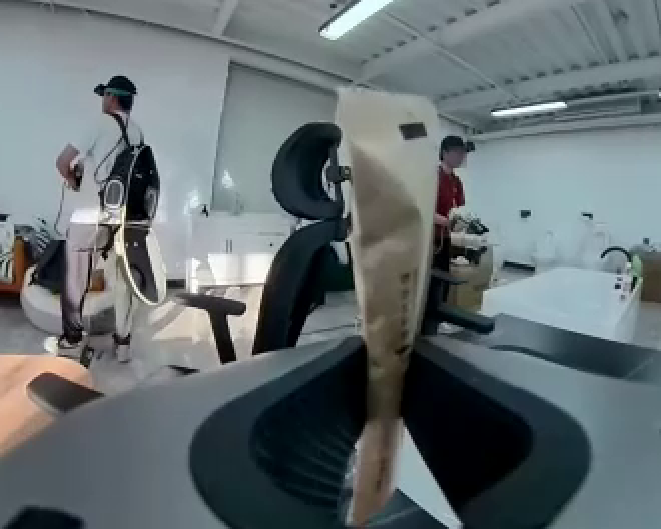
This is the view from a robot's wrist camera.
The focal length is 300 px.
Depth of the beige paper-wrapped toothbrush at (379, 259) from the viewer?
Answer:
~8 centimeters
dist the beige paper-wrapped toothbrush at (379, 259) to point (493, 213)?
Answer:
~531 centimeters
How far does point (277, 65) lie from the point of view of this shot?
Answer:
~319 centimeters
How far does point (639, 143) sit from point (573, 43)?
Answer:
~205 centimeters
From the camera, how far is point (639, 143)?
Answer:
~263 centimeters
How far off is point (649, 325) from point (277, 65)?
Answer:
~505 centimeters
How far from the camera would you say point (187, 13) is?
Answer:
~240 centimeters
